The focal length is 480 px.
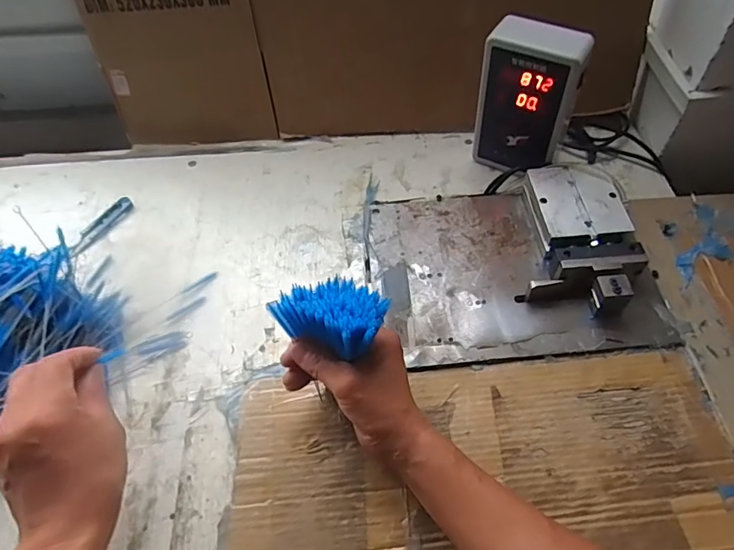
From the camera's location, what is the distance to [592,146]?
0.657 meters

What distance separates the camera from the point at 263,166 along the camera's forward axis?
694 millimetres

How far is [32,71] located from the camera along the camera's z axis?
0.765 m

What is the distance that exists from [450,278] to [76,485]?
0.375 meters

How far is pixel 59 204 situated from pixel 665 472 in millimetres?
773

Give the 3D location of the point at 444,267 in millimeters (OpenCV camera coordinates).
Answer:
(91, -9, 550)

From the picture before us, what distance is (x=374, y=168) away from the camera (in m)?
0.671

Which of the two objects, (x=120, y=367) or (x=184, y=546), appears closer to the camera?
(x=184, y=546)

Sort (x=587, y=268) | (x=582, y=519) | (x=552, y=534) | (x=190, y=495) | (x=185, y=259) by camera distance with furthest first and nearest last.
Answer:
(x=185, y=259)
(x=587, y=268)
(x=190, y=495)
(x=582, y=519)
(x=552, y=534)

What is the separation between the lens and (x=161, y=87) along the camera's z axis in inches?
27.76

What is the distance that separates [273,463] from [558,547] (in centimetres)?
24.9

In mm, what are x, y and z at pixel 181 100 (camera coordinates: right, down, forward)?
(-262, -250, 713)

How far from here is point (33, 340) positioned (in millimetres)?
474

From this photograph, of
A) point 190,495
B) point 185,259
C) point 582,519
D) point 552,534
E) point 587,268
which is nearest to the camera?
point 552,534

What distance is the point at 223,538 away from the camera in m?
0.420

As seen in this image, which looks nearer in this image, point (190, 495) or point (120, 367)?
point (190, 495)

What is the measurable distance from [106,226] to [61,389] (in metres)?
0.345

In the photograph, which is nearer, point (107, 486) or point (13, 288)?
point (107, 486)

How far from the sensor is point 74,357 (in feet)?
1.279

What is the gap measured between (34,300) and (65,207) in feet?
0.787

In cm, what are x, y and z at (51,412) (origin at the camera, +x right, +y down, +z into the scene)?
(-20.9, 9.1, 34.3)

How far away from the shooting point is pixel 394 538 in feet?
1.328

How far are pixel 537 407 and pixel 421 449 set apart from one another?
0.148 m
